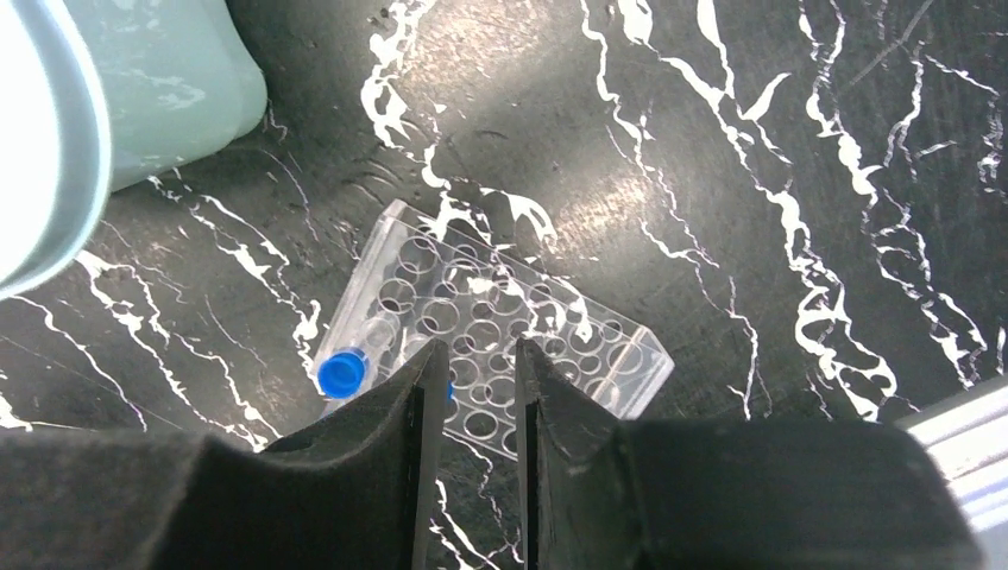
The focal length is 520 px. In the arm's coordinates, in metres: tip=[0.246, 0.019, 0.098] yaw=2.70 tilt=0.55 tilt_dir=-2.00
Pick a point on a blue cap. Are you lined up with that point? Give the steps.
Blue cap: pixel (345, 368)
Spot straight below the gripper: (485, 268)
Offset right in the picture ≈ -0.041 m
Offset up in the picture ≈ -0.008 m
Picture right, in the arm's axes = (cos(yaw), sin(yaw)) = (cos(2.70), sin(2.70)) = (-0.904, 0.427)
Picture up, in the arm's axes = (-sin(yaw), cos(yaw)) = (-0.427, -0.904)
Move = offset right * picture right + offset up * picture up = -0.041 * (-0.904, 0.427) + (-0.008) * (-0.427, -0.904) = (0.040, -0.010) m
Target = tip + move = (0.246, 0.019) + (0.040, -0.010) = (0.286, 0.009) m
Distance to move = sqrt(0.040^2 + (-0.010)^2) = 0.041 m
Lined up (within 0.02 m)? 0.041 >= 0.02, so no
